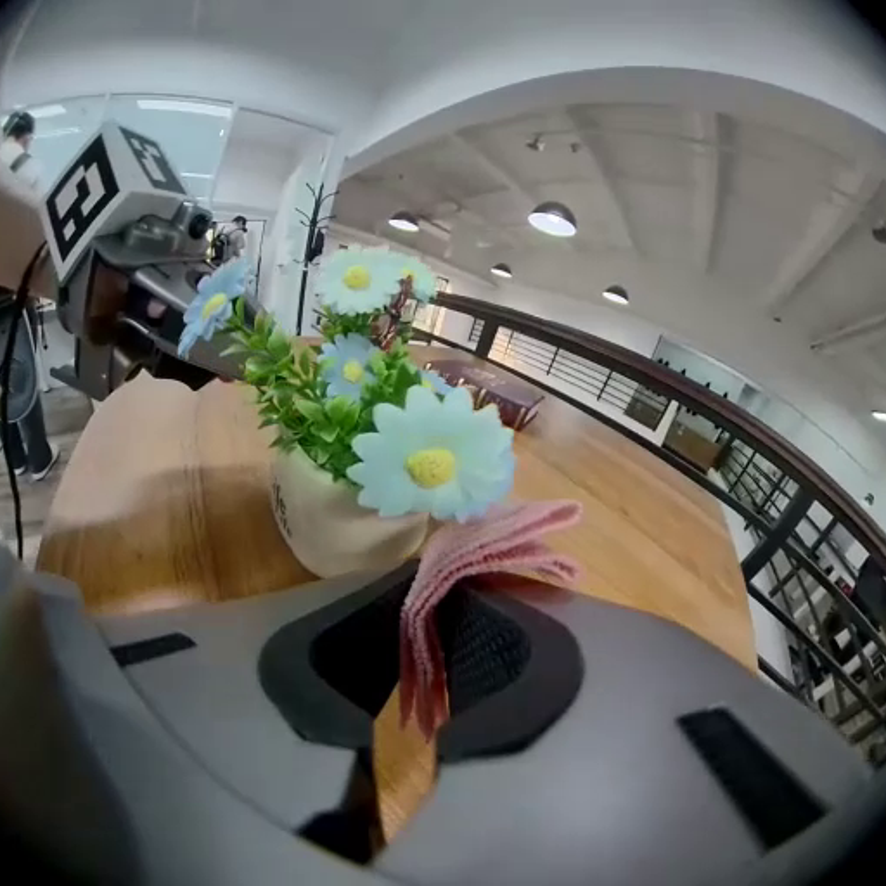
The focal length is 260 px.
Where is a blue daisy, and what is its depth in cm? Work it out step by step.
Location: (436, 457)
Endpoints: (353, 449), (512, 456)
Apparent size = sqrt((512 - 353)^2 + (456 - 449)^2) = 159 px
Actual size: about 5.9 cm
Depth = focal length * actual size / apparent size = 260 * 5.9 / 159 = 9.6 cm
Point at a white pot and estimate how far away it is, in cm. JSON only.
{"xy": [336, 537], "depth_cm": 12.5}
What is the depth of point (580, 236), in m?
3.73
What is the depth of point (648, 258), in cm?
340.1
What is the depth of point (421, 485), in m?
0.10
